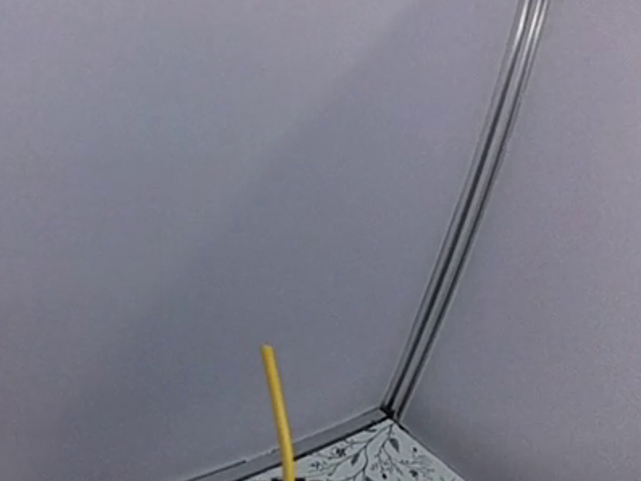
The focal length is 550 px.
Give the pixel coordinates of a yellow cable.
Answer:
[278, 410]

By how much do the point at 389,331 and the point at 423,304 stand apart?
0.233 ft

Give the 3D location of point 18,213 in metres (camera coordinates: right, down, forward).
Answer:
(-0.217, -0.018, 0.356)

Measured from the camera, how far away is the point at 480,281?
780 millimetres

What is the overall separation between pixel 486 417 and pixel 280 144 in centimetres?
53.8

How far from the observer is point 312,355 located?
68.3cm

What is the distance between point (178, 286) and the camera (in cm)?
48.9

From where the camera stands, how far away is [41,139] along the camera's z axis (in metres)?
0.345

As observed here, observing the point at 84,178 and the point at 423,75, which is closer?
the point at 84,178

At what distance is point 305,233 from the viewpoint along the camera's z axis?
0.573 meters

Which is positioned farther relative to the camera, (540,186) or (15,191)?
(540,186)

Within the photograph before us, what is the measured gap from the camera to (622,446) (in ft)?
2.049

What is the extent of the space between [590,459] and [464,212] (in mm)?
394

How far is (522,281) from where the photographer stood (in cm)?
73.1

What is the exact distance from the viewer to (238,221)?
0.503 metres

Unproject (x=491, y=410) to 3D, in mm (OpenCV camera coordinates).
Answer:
(258, 254, 773)

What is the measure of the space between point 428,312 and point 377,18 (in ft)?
1.528
